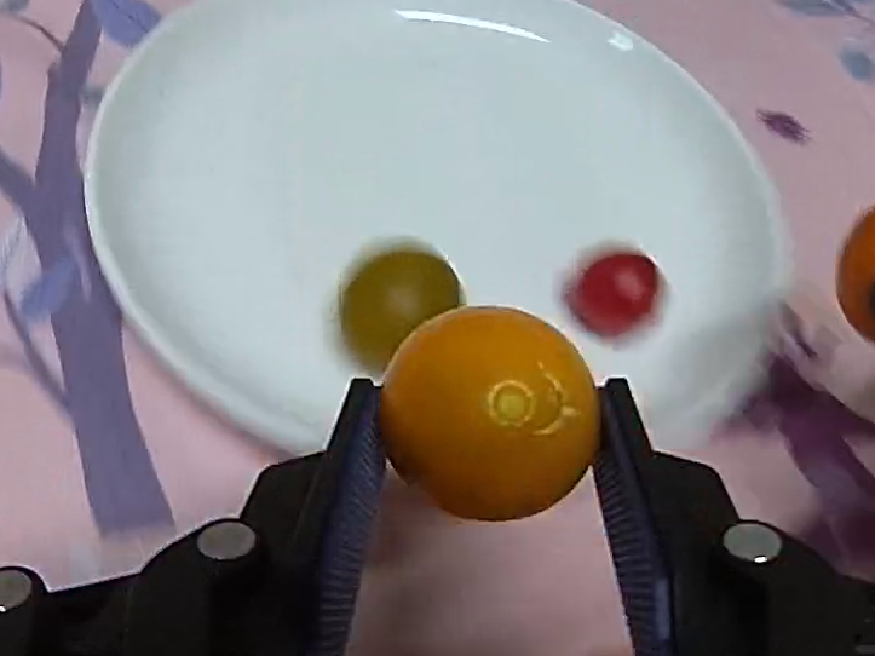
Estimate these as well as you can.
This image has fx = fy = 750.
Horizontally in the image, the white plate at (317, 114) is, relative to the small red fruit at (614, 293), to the left.
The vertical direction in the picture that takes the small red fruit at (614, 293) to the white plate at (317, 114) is up.
